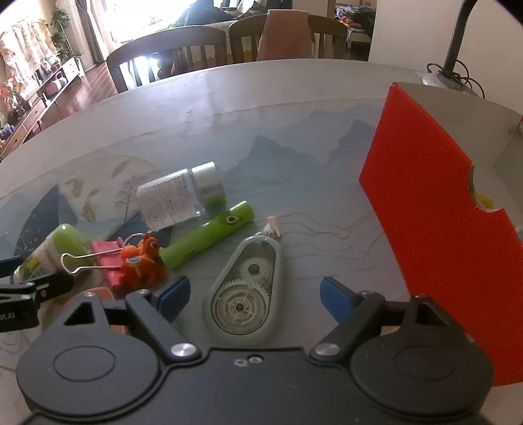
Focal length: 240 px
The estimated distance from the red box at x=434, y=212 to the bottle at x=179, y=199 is 179 millimetres.
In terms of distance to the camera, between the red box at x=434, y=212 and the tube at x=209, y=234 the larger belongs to the tube.
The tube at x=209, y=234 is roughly 18 millimetres across.
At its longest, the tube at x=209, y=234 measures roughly 79 millimetres.
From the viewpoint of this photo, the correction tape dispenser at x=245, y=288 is 158 millimetres away.
